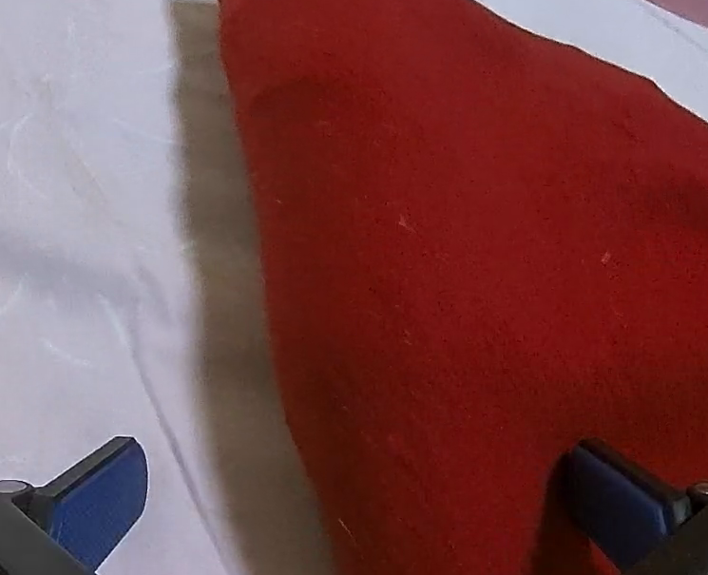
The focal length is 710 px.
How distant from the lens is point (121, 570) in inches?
5.54

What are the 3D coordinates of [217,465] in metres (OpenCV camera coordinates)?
(-0.033, 0.042, 0.165)

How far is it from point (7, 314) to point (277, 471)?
0.266ft

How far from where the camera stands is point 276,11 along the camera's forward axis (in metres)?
0.219

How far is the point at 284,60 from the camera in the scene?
7.96 inches

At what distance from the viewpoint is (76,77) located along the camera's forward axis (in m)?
0.236

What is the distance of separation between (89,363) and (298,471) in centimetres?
5.9

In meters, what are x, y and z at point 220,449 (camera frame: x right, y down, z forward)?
(-0.033, 0.039, 0.168)

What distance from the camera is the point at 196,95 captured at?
0.822 ft

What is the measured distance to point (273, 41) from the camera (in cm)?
20.9

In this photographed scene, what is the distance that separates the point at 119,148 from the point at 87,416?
0.320 ft

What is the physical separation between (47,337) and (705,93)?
0.424 metres

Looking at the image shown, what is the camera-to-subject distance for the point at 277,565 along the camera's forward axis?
0.503 feet

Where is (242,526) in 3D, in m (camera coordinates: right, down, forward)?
(-0.026, 0.055, 0.157)

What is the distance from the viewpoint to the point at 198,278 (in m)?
0.199

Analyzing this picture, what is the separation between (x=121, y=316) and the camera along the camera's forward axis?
0.183 m

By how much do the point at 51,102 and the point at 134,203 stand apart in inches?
2.19

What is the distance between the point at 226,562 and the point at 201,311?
2.77 inches
